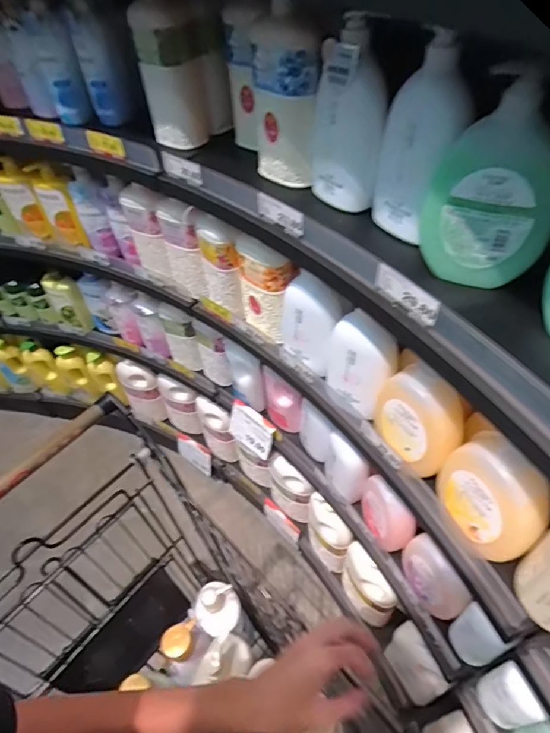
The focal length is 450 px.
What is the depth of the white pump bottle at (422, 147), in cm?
54.7
